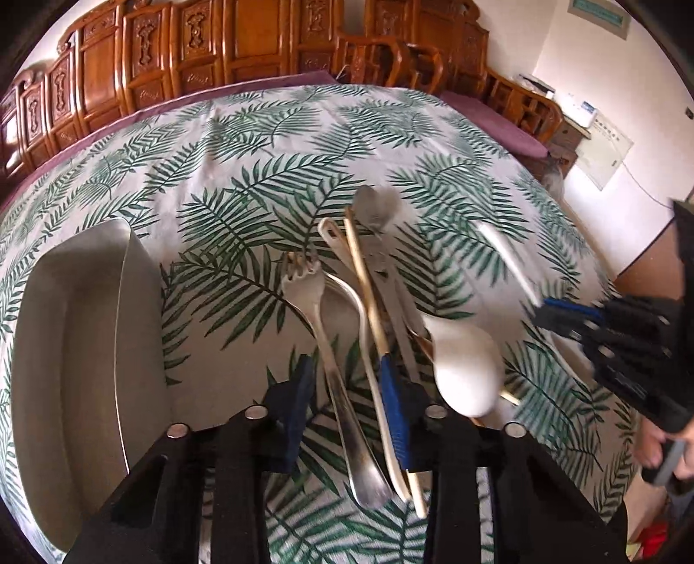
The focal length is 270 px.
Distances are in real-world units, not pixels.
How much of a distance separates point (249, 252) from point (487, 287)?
190 millimetres

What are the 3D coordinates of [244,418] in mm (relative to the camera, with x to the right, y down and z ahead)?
(-33, 39, 75)

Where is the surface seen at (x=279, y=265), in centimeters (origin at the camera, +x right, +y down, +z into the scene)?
(-4.7, -2.1, 18.3)

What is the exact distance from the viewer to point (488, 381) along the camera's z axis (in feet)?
0.437

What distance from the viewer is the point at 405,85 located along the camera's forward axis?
518mm

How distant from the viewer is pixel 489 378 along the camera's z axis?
0.134 metres

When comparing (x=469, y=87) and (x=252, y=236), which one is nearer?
(x=252, y=236)

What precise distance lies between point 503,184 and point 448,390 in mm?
308

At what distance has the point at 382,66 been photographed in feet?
1.762

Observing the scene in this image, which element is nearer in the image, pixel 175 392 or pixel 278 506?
pixel 278 506

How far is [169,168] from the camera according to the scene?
0.773 ft

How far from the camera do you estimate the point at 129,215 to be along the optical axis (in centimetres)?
19.5

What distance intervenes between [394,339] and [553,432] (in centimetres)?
15.3

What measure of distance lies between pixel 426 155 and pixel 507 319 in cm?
23.1

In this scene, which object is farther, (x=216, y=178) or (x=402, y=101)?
(x=402, y=101)

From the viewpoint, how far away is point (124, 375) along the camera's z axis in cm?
8.5

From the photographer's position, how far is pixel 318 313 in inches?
6.29

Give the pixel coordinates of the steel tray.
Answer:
(73, 329)
